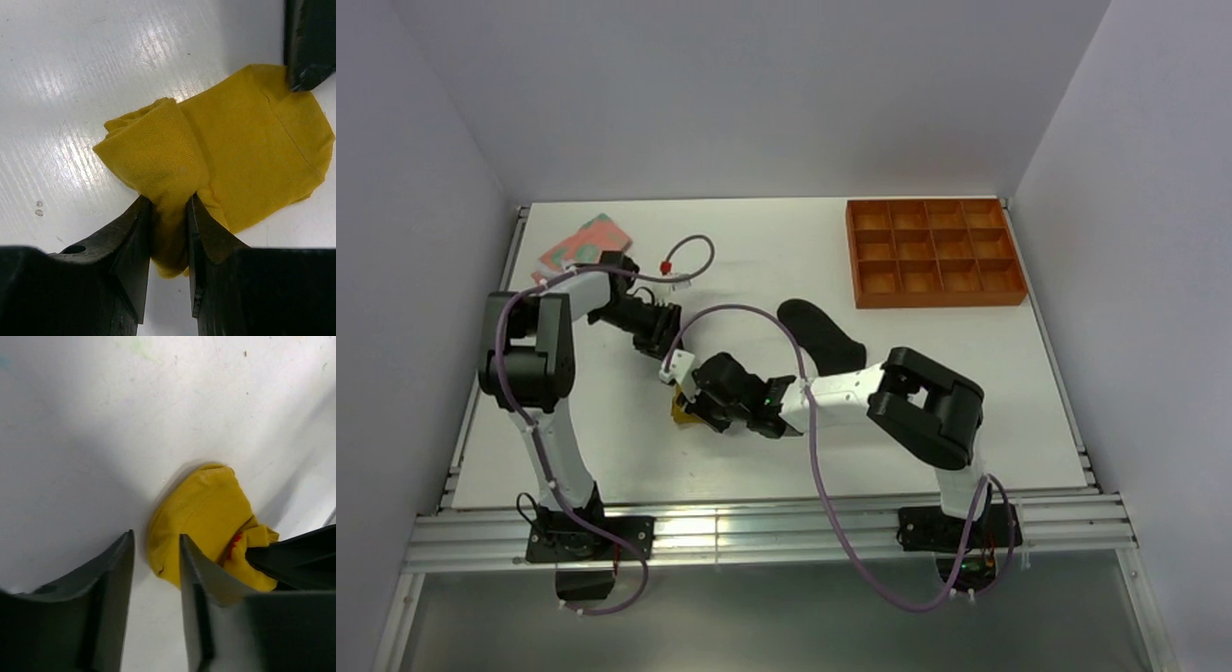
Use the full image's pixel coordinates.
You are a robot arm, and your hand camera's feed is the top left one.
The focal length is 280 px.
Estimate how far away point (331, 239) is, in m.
0.170
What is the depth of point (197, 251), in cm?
7.4
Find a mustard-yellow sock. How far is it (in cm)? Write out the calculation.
Position in the image: (259, 152)
Opposite edges: (190, 98), (257, 222)
Size in the image = √((257 − 190)² + (222 − 98)²) = 141 px
Actual size ≈ 8.2 cm
Distance from the camera = focal length × actual size ÷ size in the image = 280 × 8.2 ÷ 141 = 16.3 cm
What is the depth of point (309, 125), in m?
0.160
